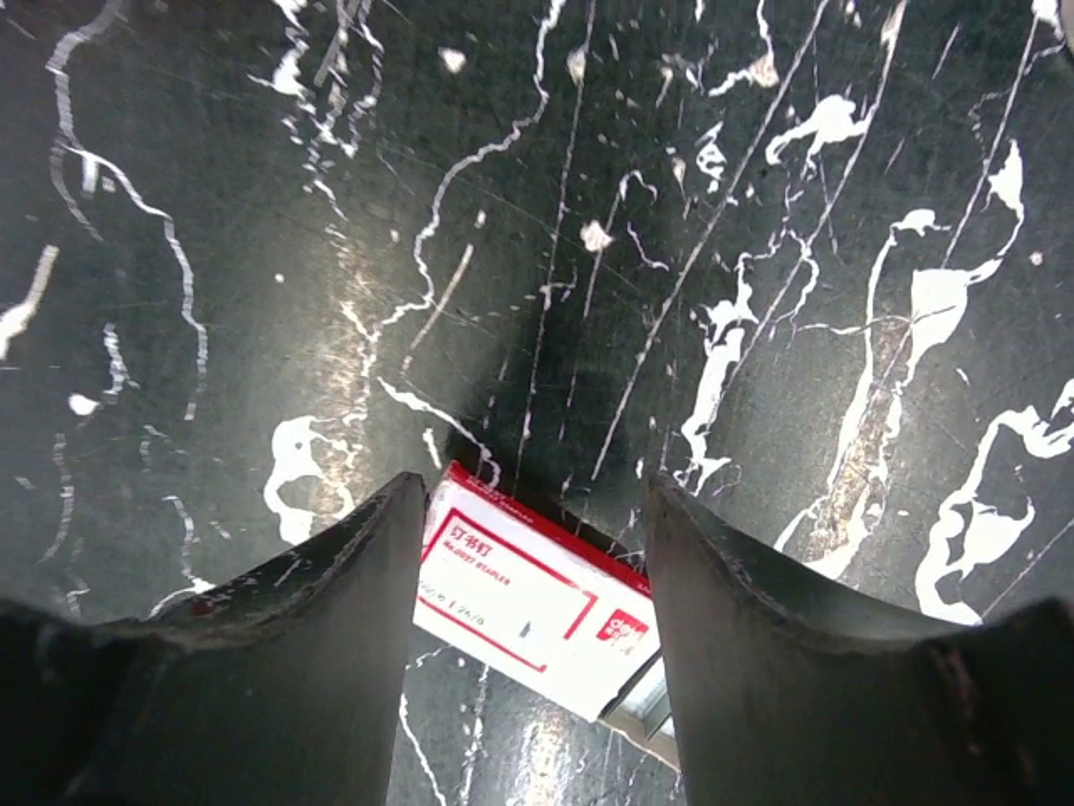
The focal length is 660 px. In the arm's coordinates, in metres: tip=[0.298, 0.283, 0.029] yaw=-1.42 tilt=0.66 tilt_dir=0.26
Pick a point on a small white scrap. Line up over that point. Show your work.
Small white scrap: at (594, 239)
Where the gripper would land: (542, 472)
Error right in the picture: about 0.013 m
Error up in the picture: about 0.057 m
Picture right, in the arm's axes = (cos(yaw), sin(yaw)) = (cos(-1.42), sin(-1.42)) = (0.150, -0.989)
Picture up, in the arm's axes = (-sin(yaw), cos(yaw)) = (0.989, 0.150)
Move = error right * picture right + error up * picture up = 0.013 * (0.150, -0.989) + 0.057 * (0.989, 0.150) = (0.058, -0.004) m
Target = tip + move = (0.298, 0.283) + (0.058, -0.004) = (0.356, 0.279) m
Length of the move = sqrt(0.058^2 + (-0.004)^2) = 0.058 m
Lined up before moving (within 0.02 m)? 0.058 >= 0.02, so no
